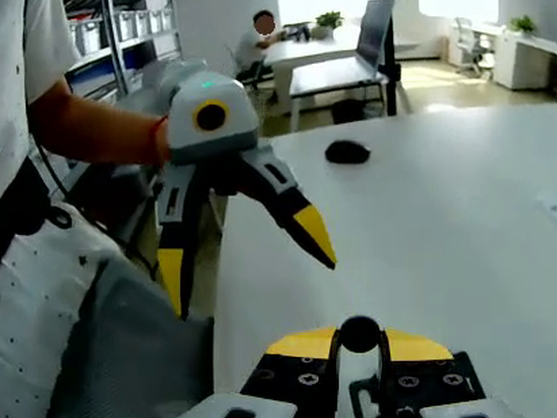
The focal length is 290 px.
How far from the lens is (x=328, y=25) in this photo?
2757mm

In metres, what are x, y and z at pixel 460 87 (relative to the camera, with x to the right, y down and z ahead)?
(2.248, -1.580, 2.911)

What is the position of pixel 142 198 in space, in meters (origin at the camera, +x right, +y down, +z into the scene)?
(-1.019, -0.061, 1.979)

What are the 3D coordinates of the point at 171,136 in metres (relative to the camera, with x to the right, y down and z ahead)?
(-0.089, -0.056, 0.219)

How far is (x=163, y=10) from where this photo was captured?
7.327ft

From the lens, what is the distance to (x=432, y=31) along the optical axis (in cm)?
359.4

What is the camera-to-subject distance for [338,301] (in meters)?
0.36

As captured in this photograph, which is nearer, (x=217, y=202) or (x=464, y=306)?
(x=464, y=306)

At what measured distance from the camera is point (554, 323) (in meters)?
0.22

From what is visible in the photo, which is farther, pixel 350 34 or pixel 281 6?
pixel 281 6

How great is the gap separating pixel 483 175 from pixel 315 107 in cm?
278.6

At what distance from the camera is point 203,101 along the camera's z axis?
203 mm

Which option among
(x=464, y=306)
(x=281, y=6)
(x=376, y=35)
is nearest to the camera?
(x=464, y=306)

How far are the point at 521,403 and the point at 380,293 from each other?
235 millimetres

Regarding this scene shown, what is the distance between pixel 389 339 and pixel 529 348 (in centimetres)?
29.8

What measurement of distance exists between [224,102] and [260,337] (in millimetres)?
279

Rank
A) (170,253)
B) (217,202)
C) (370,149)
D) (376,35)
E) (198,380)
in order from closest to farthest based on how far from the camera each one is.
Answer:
(170,253) < (198,380) < (370,149) < (376,35) < (217,202)

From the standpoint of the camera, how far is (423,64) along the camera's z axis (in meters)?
3.95

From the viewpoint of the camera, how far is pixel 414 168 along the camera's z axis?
1.759ft

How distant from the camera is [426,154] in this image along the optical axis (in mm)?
568

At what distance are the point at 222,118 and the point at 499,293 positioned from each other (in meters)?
0.38

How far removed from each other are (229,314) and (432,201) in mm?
382

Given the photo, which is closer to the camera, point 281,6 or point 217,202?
point 217,202
